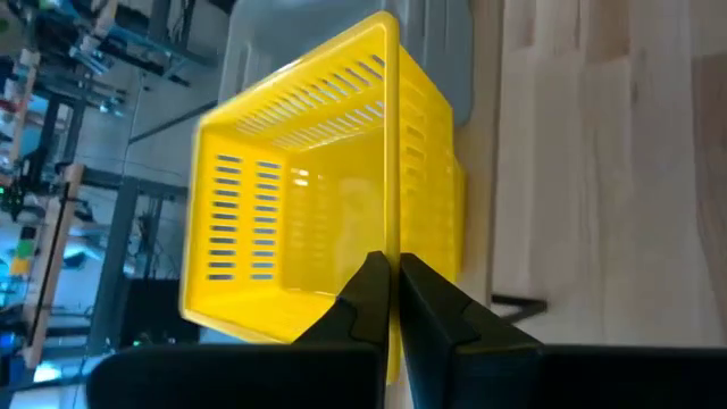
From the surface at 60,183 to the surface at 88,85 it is 100.1 in.
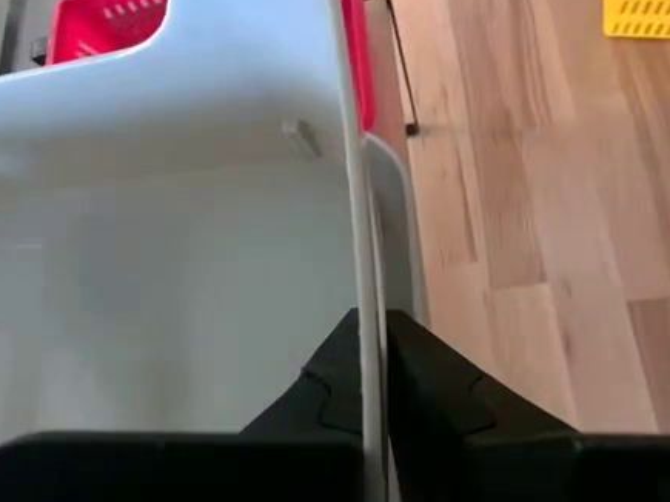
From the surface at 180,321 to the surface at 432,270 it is 9.2 in.
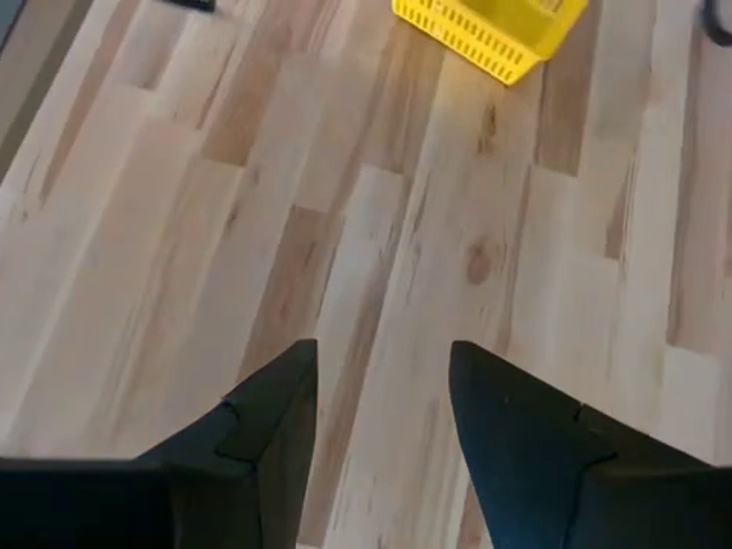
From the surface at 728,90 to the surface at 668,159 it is 4.1 in.
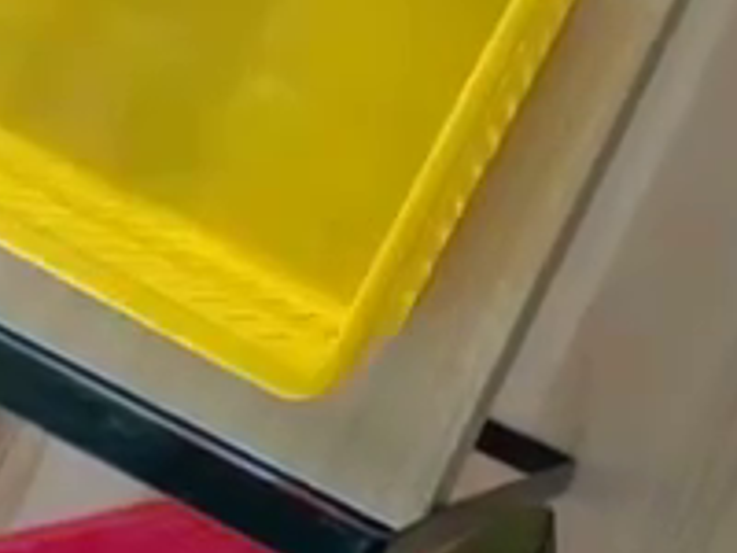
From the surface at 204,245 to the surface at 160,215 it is 0.5 in.
